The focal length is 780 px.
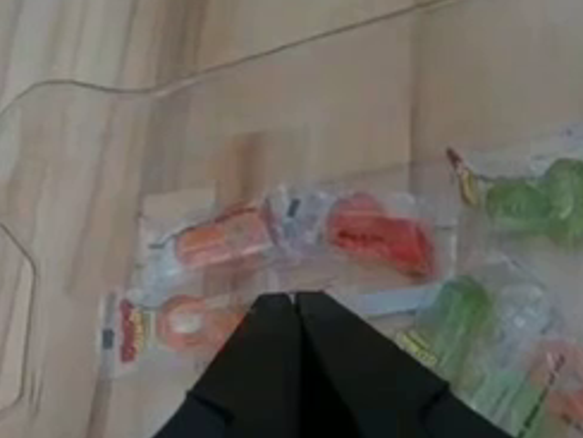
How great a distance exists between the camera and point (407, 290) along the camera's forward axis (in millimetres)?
309

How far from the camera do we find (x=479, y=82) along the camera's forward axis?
33.1cm

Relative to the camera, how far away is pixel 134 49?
42.4 cm

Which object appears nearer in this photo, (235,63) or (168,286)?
(168,286)

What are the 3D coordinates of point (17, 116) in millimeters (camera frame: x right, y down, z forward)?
(-163, -61, 445)

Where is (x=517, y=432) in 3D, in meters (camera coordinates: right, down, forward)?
(0.076, 0.072, 0.275)

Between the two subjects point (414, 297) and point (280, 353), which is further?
point (414, 297)

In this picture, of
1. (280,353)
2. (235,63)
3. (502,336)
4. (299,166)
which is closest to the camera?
(280,353)

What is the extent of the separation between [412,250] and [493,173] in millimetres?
44

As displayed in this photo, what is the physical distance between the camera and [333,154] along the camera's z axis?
0.346m

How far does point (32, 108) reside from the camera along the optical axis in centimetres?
44.3

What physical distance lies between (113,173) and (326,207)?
4.87 inches

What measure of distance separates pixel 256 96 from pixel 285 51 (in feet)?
0.088

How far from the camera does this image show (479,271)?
0.986 ft

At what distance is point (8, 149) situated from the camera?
43.7 centimetres

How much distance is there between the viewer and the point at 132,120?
0.405 meters

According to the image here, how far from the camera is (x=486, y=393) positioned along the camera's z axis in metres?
0.283

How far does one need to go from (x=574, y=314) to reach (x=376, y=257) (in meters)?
0.076

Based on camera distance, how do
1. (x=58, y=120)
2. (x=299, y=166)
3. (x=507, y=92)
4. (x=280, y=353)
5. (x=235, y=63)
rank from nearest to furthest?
1. (x=280, y=353)
2. (x=507, y=92)
3. (x=299, y=166)
4. (x=235, y=63)
5. (x=58, y=120)

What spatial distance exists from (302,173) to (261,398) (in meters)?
0.278

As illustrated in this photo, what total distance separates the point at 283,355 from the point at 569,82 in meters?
0.264

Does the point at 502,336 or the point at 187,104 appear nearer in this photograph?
the point at 502,336

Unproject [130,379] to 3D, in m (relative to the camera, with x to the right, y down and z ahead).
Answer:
(-0.073, 0.072, 0.345)
